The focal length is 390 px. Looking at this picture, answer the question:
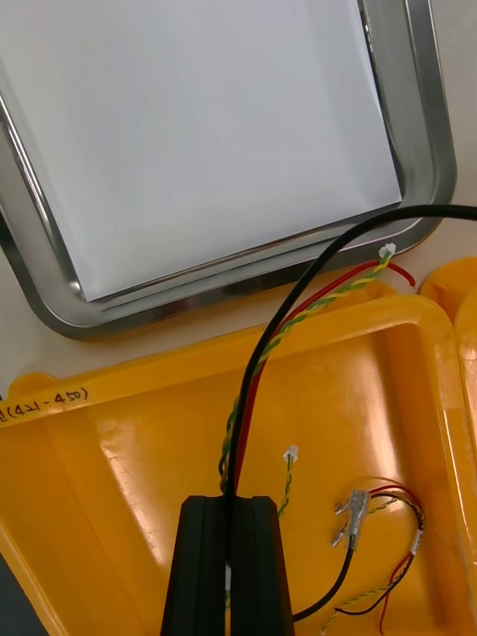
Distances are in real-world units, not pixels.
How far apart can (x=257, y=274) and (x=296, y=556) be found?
246 millimetres

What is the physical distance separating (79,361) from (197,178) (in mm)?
158

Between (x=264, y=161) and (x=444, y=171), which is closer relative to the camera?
(x=444, y=171)

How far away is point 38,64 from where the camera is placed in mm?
229

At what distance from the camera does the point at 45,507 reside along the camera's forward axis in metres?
0.29

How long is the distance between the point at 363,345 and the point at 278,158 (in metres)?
0.13

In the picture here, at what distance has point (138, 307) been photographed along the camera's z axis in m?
0.24

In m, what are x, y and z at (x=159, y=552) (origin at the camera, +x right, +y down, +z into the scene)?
(-0.061, 0.202, 0.335)

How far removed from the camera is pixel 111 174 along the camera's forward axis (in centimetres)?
24.4

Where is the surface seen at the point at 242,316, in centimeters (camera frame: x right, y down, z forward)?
(0.9, -0.1, 27.0)

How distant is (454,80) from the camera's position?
0.710 ft

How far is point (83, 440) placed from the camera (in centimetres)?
30.7

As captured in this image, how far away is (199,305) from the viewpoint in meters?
0.24

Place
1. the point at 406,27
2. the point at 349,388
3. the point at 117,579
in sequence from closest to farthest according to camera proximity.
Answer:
the point at 406,27 → the point at 349,388 → the point at 117,579

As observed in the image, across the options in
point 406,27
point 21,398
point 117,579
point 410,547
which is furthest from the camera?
point 117,579

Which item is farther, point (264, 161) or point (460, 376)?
point (264, 161)

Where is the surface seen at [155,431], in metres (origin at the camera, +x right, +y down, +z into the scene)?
(-0.057, 0.087, 0.299)

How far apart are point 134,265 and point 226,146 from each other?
9.5 cm

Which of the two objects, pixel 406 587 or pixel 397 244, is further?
pixel 406 587

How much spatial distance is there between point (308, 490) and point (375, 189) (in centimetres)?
22.4

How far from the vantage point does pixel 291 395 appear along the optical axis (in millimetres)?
281

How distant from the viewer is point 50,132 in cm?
24.0

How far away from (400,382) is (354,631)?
24.9 cm
